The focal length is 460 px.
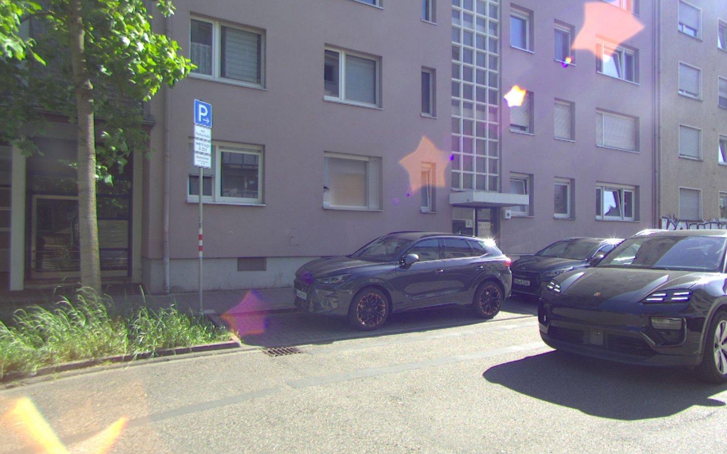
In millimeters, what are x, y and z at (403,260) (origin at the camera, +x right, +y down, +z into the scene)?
(710, 570, 8105)

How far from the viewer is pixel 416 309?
30.5 ft

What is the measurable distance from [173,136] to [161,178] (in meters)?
0.97

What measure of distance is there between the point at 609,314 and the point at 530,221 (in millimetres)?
11191

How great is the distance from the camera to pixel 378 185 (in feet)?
42.5

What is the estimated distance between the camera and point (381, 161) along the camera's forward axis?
13.0 meters

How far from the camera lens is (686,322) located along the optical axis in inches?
193

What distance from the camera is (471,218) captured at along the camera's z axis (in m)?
15.0

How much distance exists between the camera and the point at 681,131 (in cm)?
2162

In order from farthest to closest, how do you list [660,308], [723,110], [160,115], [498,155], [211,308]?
1. [723,110]
2. [498,155]
3. [160,115]
4. [211,308]
5. [660,308]

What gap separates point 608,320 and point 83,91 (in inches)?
292

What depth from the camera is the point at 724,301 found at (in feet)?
17.5

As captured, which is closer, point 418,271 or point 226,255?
point 418,271

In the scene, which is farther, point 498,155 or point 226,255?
point 498,155

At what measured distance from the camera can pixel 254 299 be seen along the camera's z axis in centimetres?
943

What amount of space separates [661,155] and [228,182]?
1851 centimetres

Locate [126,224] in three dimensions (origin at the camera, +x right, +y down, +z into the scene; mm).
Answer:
(-6155, -54, 11875)

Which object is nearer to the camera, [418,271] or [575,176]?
[418,271]

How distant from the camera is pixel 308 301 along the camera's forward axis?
7.79 metres

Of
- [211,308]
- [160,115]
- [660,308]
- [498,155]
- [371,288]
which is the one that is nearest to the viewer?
[660,308]

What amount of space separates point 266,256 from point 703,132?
22.4 meters

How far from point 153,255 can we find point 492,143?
36.2 feet

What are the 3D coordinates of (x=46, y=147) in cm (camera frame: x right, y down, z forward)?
(-778, -187, 1124)
